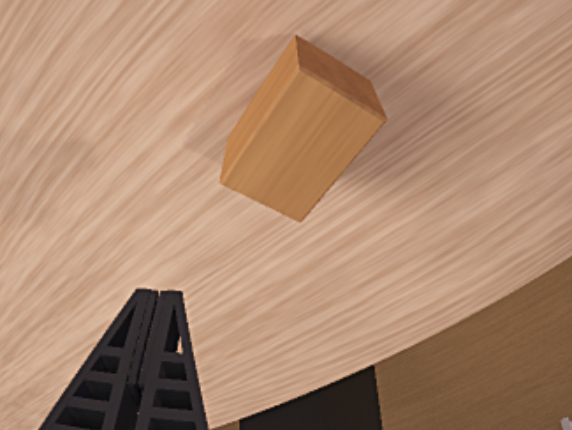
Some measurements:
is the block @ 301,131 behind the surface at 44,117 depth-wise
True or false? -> False.
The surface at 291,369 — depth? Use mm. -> Approx. 382 mm.
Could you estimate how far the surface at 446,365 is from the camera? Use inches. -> Approx. 74 in.
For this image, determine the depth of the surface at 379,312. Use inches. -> Approx. 13 in.
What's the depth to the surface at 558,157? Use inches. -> Approx. 10 in.
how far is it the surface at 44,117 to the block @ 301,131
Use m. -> Approx. 0.15 m.
